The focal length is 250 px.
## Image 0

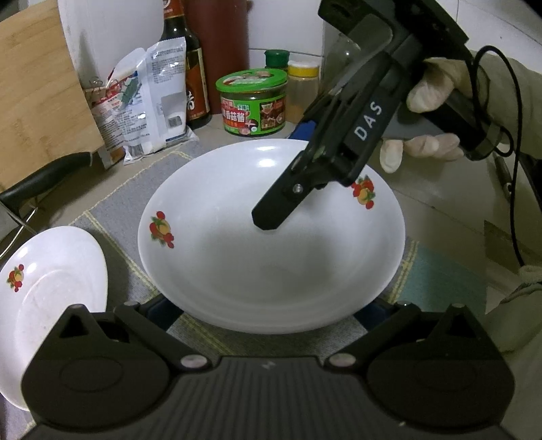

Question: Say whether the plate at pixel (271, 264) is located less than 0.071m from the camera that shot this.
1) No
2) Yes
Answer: 1

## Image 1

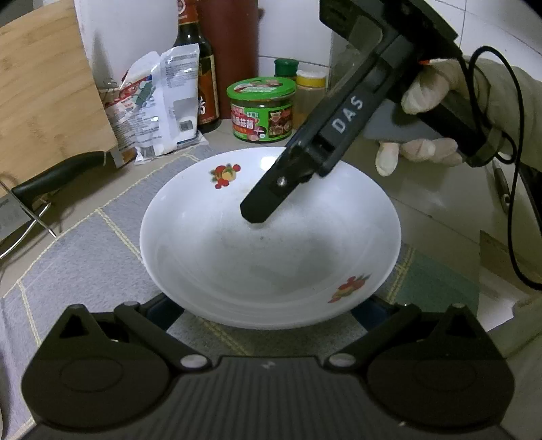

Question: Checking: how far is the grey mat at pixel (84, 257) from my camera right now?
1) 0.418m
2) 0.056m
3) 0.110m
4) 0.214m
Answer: 4

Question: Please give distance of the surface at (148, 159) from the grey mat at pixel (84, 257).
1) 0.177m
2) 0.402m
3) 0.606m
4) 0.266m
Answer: 1

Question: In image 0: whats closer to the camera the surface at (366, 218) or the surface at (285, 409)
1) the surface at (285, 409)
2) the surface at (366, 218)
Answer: 1

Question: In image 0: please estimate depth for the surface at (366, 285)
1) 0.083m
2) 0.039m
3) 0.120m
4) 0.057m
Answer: 3

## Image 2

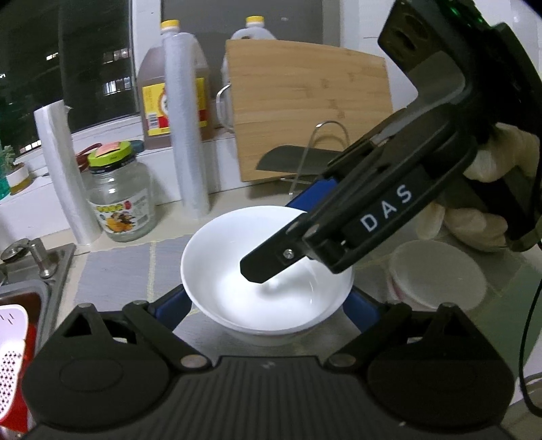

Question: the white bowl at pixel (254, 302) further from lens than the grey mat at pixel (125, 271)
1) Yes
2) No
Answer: 2

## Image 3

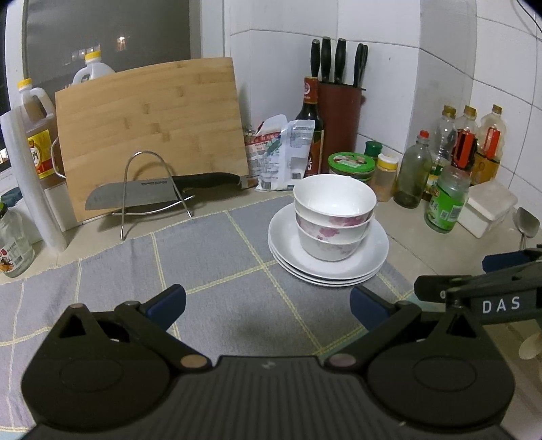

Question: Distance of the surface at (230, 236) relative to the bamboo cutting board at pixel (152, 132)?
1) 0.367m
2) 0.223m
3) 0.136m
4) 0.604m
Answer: 2

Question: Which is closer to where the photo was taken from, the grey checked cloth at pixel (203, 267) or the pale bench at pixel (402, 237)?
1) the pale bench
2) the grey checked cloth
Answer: 2

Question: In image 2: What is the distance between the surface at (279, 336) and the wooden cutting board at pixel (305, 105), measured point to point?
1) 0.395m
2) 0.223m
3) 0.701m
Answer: 1

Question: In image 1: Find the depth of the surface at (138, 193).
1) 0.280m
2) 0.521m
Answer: 1

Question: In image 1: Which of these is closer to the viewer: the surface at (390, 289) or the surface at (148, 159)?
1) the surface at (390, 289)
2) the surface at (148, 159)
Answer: 1

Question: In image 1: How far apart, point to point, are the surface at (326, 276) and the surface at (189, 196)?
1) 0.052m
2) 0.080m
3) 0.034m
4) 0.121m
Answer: 4

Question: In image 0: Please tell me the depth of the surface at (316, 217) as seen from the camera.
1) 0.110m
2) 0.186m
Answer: 2

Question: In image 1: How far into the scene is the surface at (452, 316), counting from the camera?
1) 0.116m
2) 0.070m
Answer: 2

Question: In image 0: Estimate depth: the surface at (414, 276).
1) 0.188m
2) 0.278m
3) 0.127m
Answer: 1

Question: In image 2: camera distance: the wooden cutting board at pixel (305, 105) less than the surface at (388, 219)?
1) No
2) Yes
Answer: 1

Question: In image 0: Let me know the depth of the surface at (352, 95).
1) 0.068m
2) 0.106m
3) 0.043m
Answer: 2

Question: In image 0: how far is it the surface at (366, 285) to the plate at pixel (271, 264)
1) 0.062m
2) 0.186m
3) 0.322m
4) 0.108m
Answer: 1

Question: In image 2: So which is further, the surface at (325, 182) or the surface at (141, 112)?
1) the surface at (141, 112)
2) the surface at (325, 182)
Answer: 1

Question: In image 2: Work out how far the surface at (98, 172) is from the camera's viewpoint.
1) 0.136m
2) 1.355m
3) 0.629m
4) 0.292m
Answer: 4

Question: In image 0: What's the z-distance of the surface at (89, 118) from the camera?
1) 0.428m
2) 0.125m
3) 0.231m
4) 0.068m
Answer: 3

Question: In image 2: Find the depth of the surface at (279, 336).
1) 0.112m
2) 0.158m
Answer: 1

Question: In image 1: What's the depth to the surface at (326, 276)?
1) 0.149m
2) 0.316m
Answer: 1

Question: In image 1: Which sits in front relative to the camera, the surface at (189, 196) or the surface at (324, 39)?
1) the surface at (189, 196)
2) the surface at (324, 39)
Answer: 1

